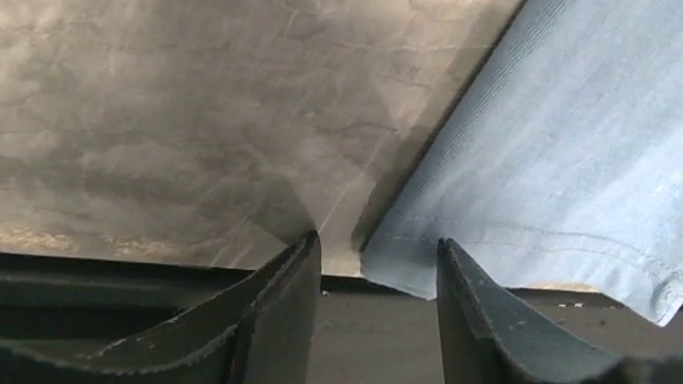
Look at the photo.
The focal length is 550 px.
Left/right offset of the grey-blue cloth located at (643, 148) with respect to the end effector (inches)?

3.3 in right, more or less.

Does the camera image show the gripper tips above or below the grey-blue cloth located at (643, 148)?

The gripper tips appear below the grey-blue cloth located at (643, 148) in the camera image.

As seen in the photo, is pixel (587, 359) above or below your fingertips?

Pixel (587, 359) appears below the fingertips in the photo.

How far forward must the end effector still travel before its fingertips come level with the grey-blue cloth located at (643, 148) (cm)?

I'd say 3.9 cm.

